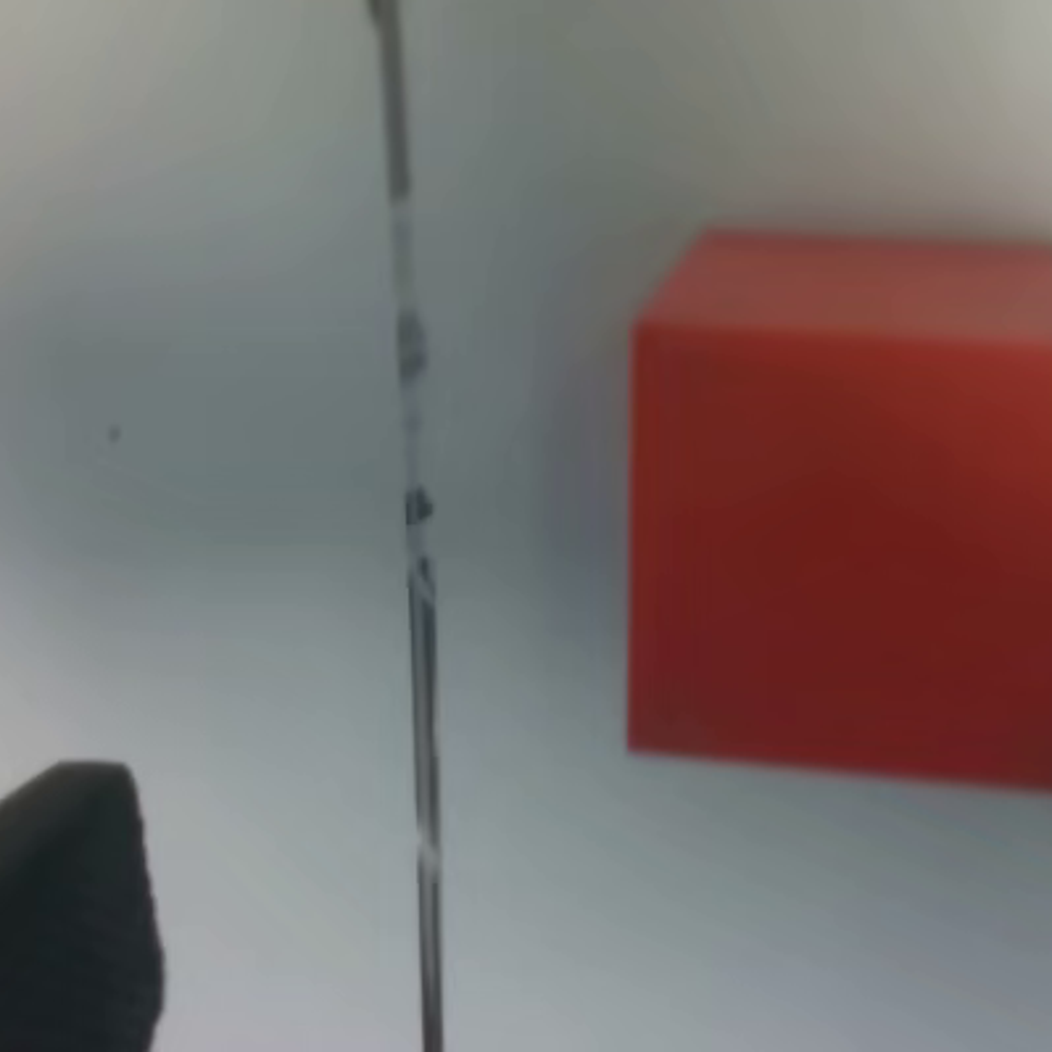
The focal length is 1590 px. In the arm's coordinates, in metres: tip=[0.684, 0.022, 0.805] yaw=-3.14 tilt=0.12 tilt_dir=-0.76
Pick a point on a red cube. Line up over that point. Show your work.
Red cube: at (884, 512)
Going straight down, the gripper lands at: (777, 749)
Offset right in the picture ~ 0.009 m
Offset up in the picture ~ 0.021 m
Picture right, in the arm's axes = (cos(yaw), sin(yaw)) = (cos(-3.14), sin(-3.14)) = (-1.000, -0.002)
Picture up, in the arm's axes = (-sin(yaw), cos(yaw)) = (0.002, -1.000)
Move = offset right * picture right + offset up * picture up = 0.009 * (-1.000, -0.002) + 0.021 * (0.002, -1.000) = (-0.009, -0.021) m
Target = tip + move = (0.684, 0.022) + (-0.009, -0.021) = (0.675, 0.001) m
Distance to move = sqrt((-0.009)**2 + (-0.021)**2) = 0.023 m
Lined up before moving (within 0.02 m)? 0.023 >= 0.02, so no
